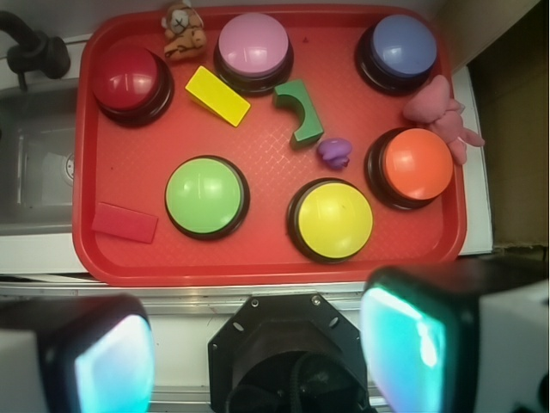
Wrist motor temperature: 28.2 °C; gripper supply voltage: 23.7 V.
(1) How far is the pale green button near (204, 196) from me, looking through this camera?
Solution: Roughly 26 centimetres
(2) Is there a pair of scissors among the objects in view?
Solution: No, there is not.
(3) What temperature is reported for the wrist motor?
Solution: 28.2 °C
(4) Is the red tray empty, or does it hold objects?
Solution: It holds objects.
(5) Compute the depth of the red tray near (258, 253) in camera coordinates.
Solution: Roughly 29 centimetres
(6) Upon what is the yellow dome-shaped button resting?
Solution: The yellow dome-shaped button is resting on the red tray.
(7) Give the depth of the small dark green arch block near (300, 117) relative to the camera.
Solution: Roughly 29 centimetres
